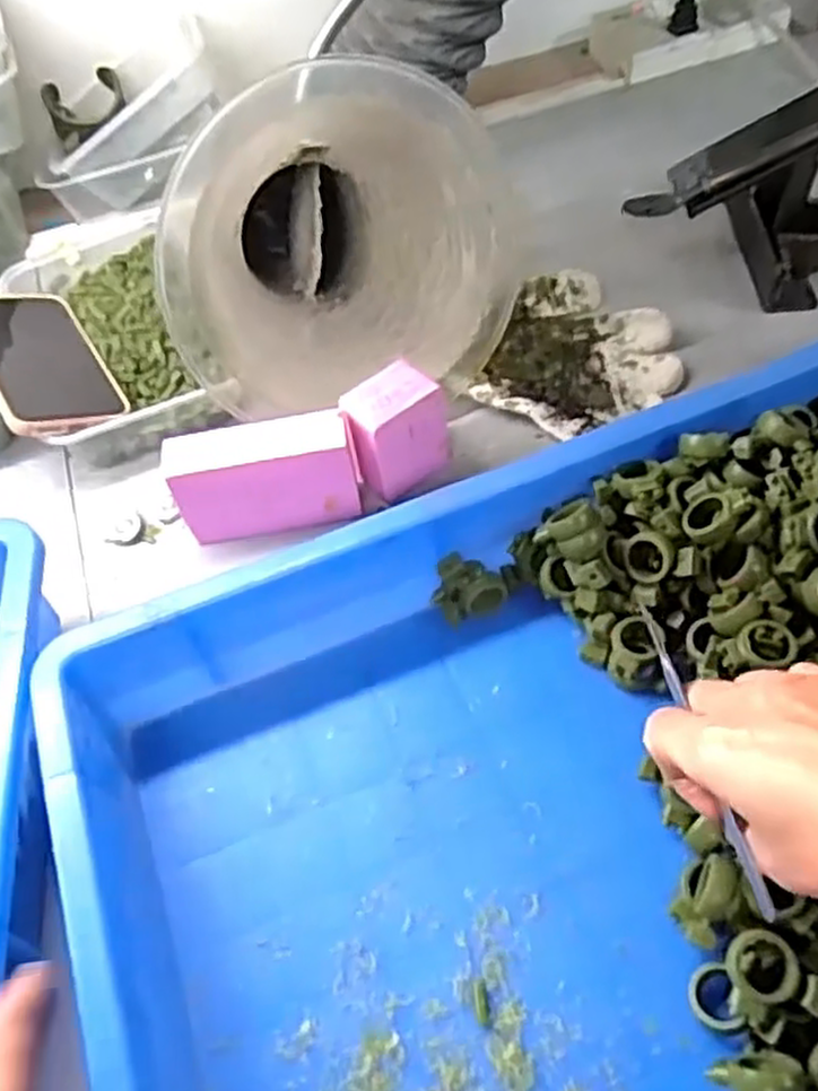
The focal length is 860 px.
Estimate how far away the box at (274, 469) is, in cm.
52.7
